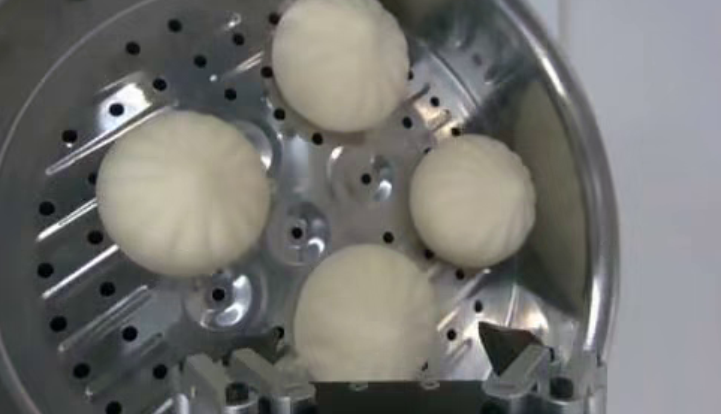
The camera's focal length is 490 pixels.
Question: Depth check: which is nearer the camera, the surface at (x=642, y=180) or the surface at (x=299, y=256)? Tell me briefly.
Answer: Looks like the surface at (x=299, y=256).

Question: How far does the camera sit from the surface at (x=97, y=301) in millimeters? A rough figure will do. Tell me briefly.
Answer: It's about 227 millimeters away.

Question: What is the distance between the camera and the surface at (x=165, y=75) in millimeters? A rough figure will do. Tell me briefly.
Answer: It's about 257 millimeters away.

